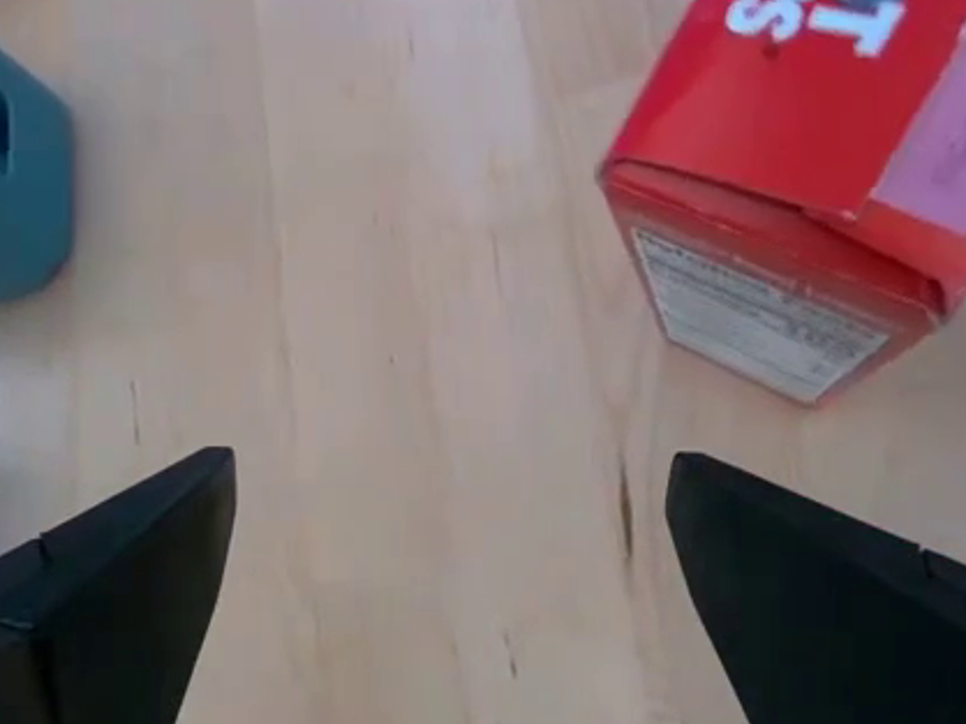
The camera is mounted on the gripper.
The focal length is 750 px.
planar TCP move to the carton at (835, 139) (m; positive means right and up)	(0.041, 0.049)
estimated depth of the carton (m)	0.082
